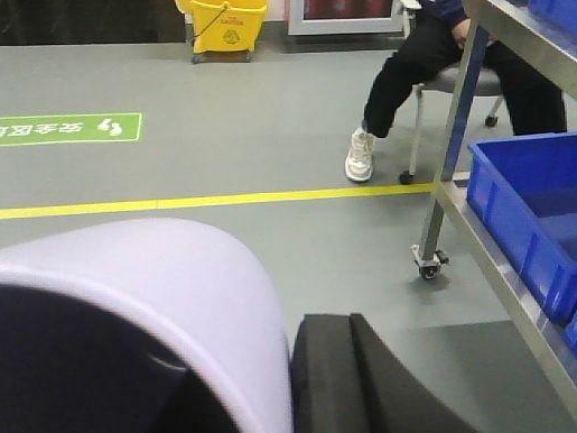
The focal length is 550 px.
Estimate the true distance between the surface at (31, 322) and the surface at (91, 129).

Around 2.57 meters.

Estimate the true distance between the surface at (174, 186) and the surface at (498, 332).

Around 1.27 meters.

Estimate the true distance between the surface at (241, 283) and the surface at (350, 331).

Around 0.02 meters.

